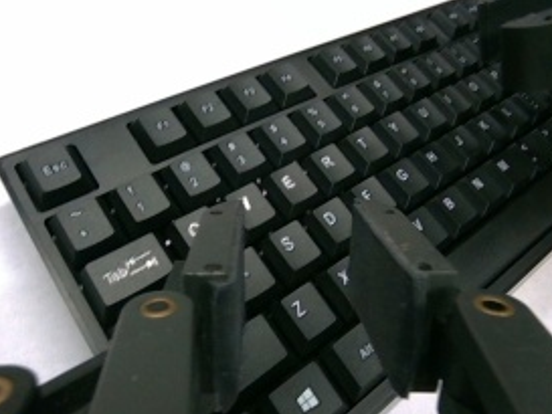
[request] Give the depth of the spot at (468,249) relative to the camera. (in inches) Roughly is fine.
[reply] 6 in
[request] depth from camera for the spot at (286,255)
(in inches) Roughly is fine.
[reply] 5 in
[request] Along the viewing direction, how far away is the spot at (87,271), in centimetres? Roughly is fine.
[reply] 12 cm
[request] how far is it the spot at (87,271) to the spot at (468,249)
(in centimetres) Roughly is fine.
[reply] 13 cm
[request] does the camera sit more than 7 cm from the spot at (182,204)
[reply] yes
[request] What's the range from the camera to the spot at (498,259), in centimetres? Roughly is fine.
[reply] 16 cm
